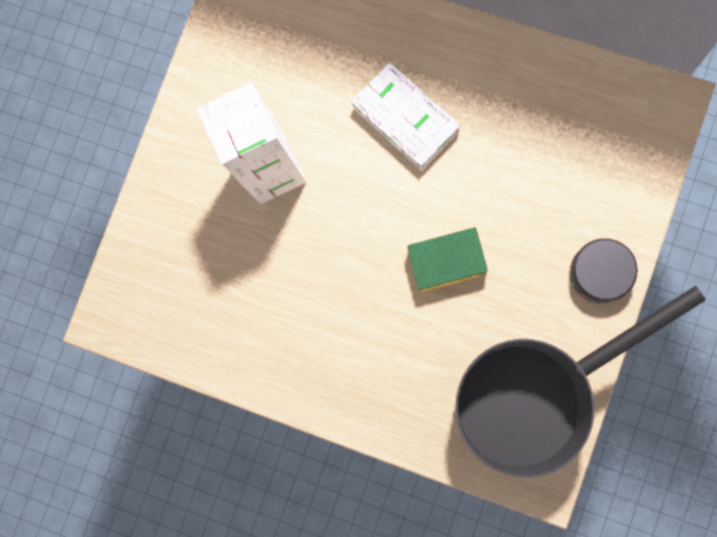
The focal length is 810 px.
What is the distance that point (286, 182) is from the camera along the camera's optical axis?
1115mm

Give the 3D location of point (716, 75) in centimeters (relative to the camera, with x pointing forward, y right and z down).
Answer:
(200.1, 88.0, -47.4)

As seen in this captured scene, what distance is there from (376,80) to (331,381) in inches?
16.50

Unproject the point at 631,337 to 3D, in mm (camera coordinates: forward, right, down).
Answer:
(972, 330, 83)

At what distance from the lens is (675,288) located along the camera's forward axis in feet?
6.35

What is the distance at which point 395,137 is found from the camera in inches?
44.19

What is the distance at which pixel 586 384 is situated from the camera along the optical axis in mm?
984

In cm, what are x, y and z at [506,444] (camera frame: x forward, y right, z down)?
(106.9, 19.8, 23.5)

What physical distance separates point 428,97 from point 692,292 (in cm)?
43.4

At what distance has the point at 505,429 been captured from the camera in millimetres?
1072

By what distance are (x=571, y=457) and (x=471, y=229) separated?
1.057 ft

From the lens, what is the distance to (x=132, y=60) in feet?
7.12

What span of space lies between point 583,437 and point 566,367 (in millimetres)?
101

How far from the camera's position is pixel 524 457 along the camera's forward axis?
1064 millimetres

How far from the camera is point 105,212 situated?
2.12m

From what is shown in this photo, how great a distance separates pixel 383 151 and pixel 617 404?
1074mm

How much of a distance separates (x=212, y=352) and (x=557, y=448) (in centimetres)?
48.8

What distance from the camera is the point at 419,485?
193.1 cm
